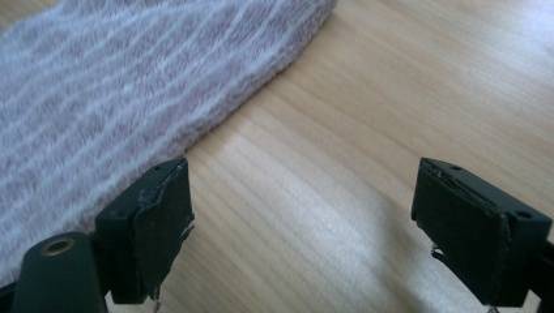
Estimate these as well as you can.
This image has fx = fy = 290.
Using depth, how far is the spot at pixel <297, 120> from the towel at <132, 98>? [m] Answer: Straight line: 0.077 metres.
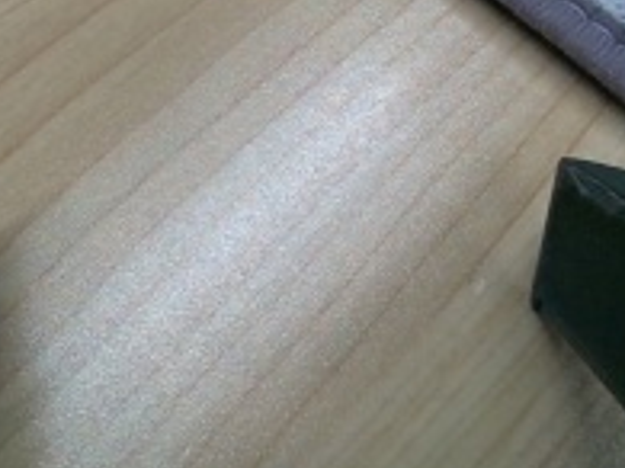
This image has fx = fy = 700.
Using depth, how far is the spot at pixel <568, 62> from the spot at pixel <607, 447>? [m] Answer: Straight line: 0.066 metres.
